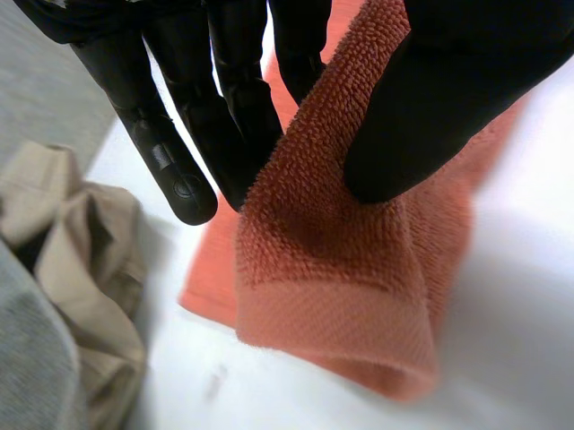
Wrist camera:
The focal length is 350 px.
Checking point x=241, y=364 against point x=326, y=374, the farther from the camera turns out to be point x=241, y=364.
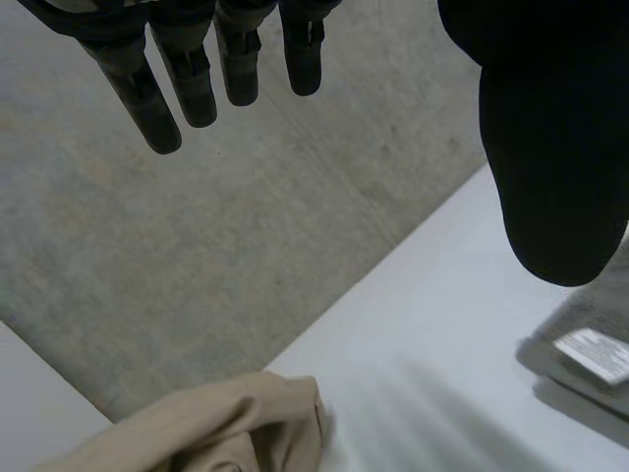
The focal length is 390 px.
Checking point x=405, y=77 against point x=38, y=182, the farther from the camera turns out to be point x=405, y=77.
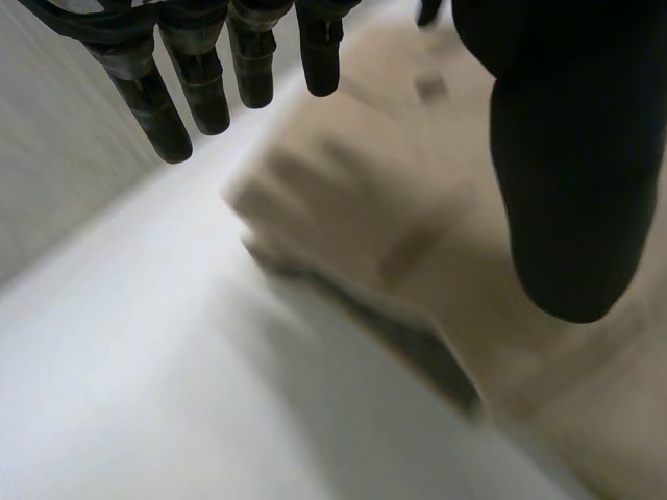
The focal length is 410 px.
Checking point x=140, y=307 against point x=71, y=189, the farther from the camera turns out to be point x=71, y=189.
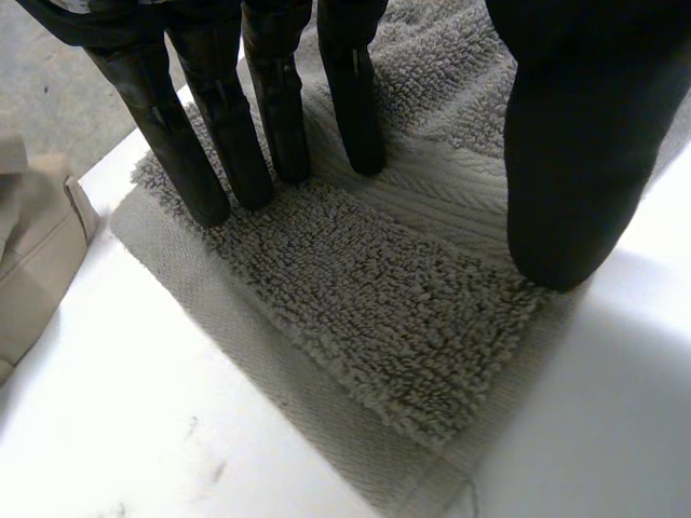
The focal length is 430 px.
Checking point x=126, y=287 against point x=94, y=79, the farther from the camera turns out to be point x=94, y=79.
